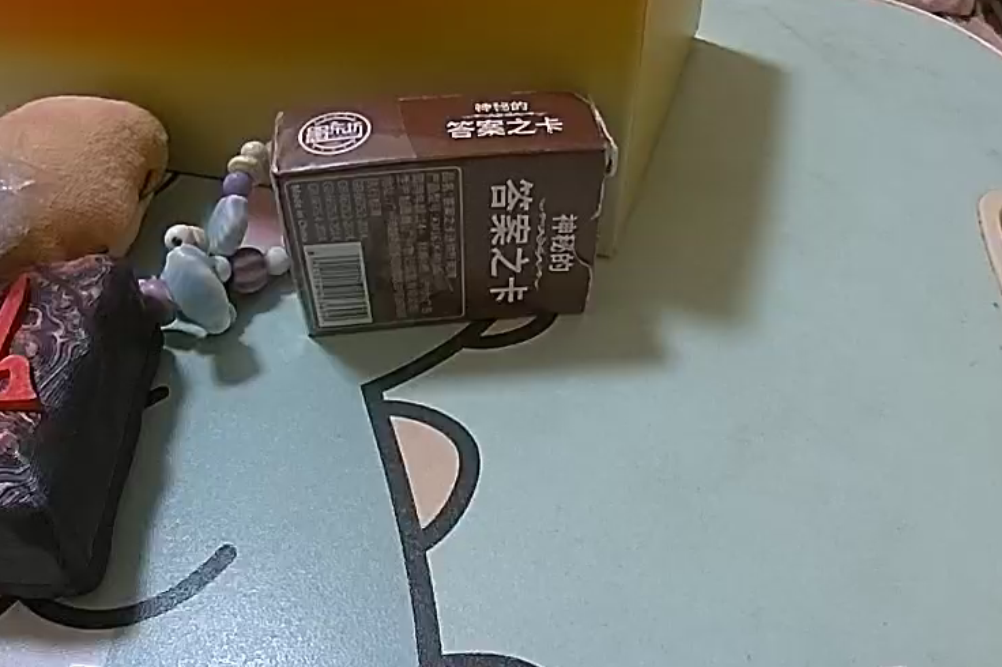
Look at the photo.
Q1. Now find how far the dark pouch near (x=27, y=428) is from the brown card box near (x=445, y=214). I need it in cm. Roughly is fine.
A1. about 8 cm

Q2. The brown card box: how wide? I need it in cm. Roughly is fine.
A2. about 5 cm

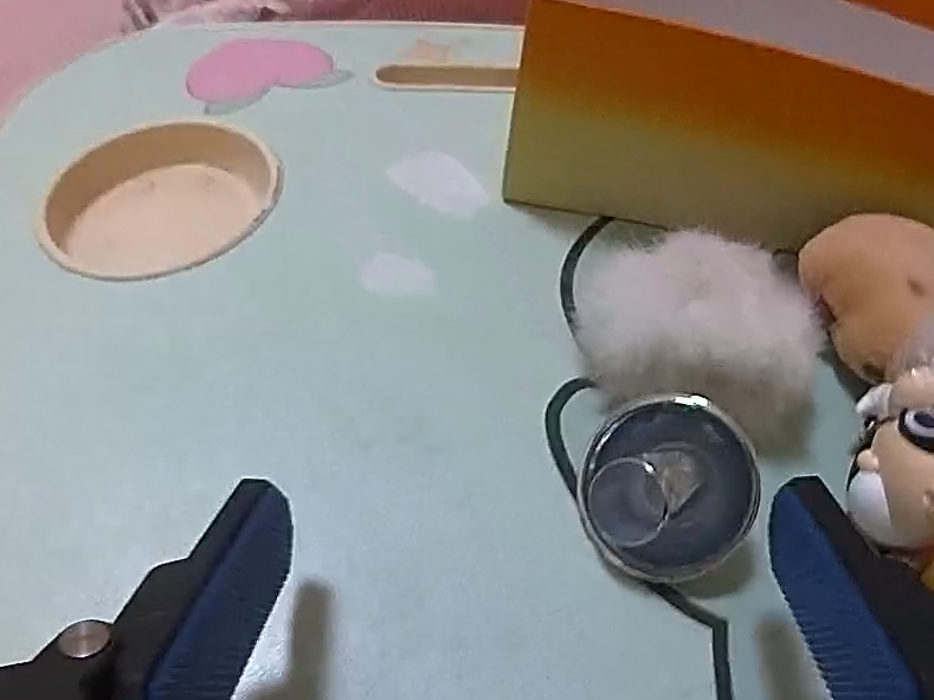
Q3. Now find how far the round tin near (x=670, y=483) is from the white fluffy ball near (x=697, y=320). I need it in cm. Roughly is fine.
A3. about 4 cm

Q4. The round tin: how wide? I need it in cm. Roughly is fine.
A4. about 4 cm

